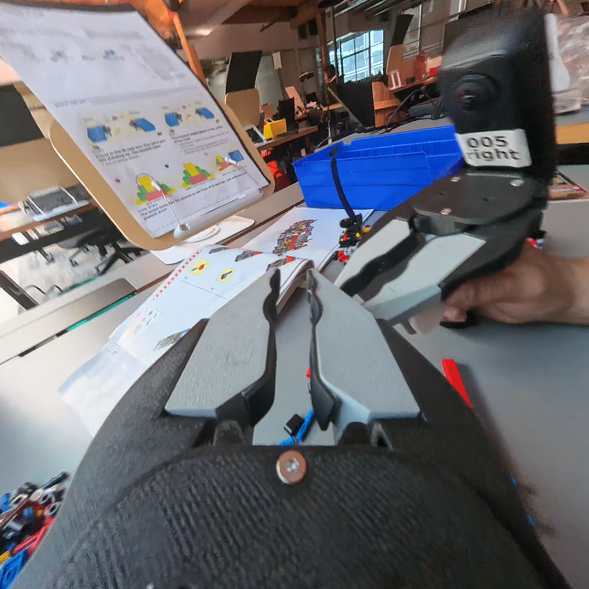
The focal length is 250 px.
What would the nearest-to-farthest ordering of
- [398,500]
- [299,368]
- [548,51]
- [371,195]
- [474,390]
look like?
[398,500], [548,51], [474,390], [299,368], [371,195]

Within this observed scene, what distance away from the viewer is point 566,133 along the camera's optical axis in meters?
0.46

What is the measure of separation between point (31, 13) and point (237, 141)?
356 mm

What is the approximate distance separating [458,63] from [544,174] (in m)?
0.09

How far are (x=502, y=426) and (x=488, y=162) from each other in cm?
18.0

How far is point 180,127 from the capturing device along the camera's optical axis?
46.8 centimetres

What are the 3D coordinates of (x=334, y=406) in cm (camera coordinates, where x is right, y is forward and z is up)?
(1.1, 6.9, -3.1)

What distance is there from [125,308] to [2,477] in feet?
0.75

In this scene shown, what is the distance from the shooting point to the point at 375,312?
147 mm

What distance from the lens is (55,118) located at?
36.2 centimetres

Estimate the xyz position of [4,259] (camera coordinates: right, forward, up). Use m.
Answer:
(-1.460, 1.242, 0.173)

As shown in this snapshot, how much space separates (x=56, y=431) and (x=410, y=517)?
1.072 feet

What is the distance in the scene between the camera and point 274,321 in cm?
29.5

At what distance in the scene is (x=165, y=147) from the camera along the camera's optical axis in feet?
1.46

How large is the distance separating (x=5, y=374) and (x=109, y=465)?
439 millimetres

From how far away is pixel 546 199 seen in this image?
0.15 metres

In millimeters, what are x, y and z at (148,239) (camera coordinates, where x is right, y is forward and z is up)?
(-238, 403, 90)

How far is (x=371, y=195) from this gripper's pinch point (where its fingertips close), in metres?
0.40

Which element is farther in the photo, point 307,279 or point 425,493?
point 307,279

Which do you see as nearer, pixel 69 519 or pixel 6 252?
pixel 69 519

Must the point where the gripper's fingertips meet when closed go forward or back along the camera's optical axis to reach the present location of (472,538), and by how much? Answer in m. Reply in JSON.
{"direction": "back", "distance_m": 0.111}

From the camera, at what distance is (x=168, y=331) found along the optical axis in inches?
12.03

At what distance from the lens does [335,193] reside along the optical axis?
20.83 inches

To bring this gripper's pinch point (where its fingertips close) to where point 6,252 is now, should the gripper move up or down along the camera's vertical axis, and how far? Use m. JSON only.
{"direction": "up", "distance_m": 0.194}

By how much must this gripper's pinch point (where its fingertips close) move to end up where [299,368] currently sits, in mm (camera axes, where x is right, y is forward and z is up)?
(5, 84, -86)

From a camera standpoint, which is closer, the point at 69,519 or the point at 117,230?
the point at 69,519

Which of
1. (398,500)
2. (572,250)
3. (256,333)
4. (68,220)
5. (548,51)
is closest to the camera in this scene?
(398,500)
